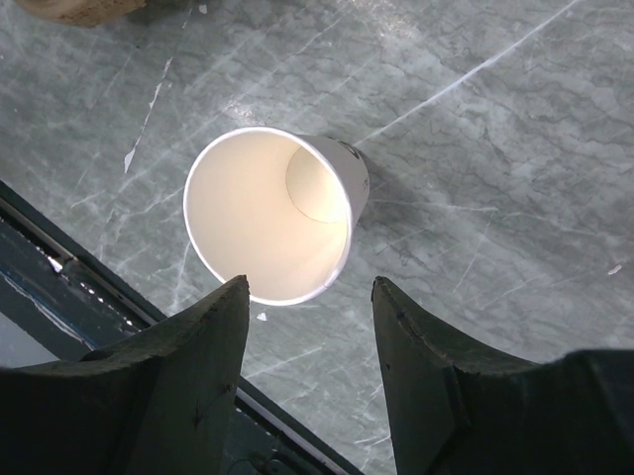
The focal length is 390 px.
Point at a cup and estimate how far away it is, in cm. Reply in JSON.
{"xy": [267, 218], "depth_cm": 26.0}
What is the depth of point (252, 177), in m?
0.241
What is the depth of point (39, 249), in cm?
40.3
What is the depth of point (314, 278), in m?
0.207
